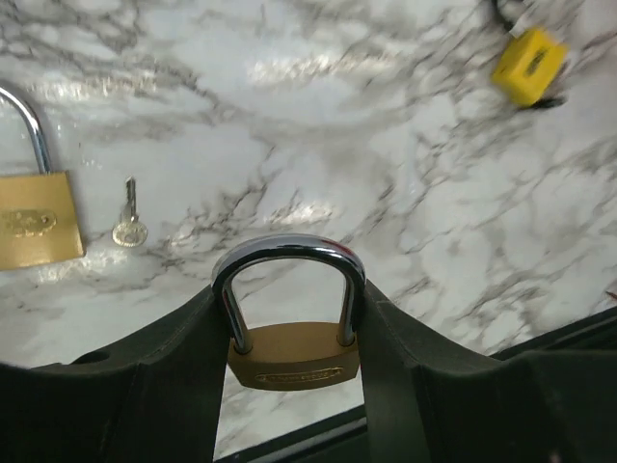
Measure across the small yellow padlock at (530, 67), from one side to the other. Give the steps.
Real size ≈ 4.3 cm
Edges: (505, 50), (551, 82)
Size in the image = √((551 - 505)² + (82 - 50)²) = 56 px
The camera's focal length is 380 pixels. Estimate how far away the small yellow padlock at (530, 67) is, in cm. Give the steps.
Depth = focal length · real size / size in the image = 380 · 4.3 / 56 = 29.2 cm
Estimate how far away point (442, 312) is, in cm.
36.3
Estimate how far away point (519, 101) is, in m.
0.30
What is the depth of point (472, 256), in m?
0.36
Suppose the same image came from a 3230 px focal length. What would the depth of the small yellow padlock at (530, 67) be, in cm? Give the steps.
Depth = focal length · real size / size in the image = 3230 · 4.3 / 56 = 248.0 cm
